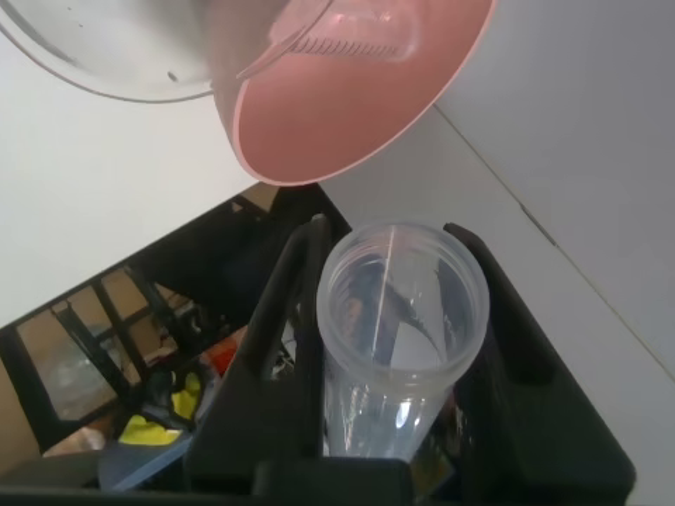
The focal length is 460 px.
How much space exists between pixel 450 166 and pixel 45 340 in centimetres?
79.9

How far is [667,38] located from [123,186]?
313 mm

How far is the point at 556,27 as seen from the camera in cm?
27.3

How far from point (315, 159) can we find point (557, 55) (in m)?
0.167

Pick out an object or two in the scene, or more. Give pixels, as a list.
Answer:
- tube (401, 304)

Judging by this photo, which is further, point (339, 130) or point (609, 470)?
point (339, 130)

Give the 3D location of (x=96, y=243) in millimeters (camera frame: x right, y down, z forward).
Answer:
(-169, -6, 323)

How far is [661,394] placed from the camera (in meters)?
0.370

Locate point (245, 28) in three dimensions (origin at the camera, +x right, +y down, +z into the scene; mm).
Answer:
(-33, -81, 165)

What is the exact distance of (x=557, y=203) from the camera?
360mm

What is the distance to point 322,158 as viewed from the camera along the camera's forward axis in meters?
0.275

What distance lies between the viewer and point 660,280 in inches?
12.27

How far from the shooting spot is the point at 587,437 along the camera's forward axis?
0.067m

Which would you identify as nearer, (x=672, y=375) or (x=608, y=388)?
(x=672, y=375)

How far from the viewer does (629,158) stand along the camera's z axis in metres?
0.279

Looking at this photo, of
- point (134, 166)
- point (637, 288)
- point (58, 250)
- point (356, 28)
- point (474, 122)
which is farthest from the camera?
point (474, 122)

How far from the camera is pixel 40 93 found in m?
0.204

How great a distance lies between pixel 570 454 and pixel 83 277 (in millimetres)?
364
